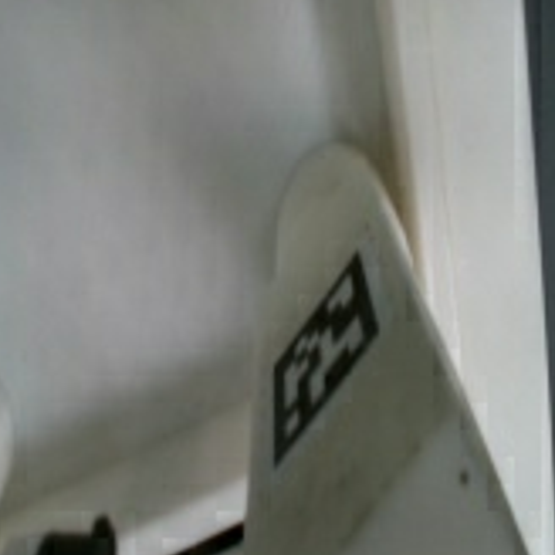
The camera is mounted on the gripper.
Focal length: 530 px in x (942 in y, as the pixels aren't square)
Work out how far the surface at x=377, y=248 is from the camera's viewpoint. Measure in cm. A rough figure will do. Answer in a sentence.
The z-distance from the camera to the surface at x=377, y=248 is 9 centimeters.

I'm checking: the point @ x=343, y=390 further than 5.4 centimeters from the camera? Answer yes or no.
Yes

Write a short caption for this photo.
A blurry close-up shows a pale, rounded part with a printed tag near white surfaces.

In three-dimensional space, how far apart are the point @ x=343, y=390 and the surface at x=377, y=248? Measure in cm. A rough figure will do. Answer in a sentence.
The direct distance between the point @ x=343, y=390 and the surface at x=377, y=248 works out to 2 centimeters.

The surface at x=76, y=235 farther than the surface at x=465, y=218 by? Measure in cm. A rough figure will do. Answer in a sentence.
Compared with the surface at x=465, y=218, the surface at x=76, y=235 is farther from the lens by 3 centimeters.

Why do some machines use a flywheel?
A flywheel stores rotational energy and helps keep the machine's speed steady.

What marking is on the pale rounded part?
A black and white square-patterned tag

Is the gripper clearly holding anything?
No, nothing is clearly held

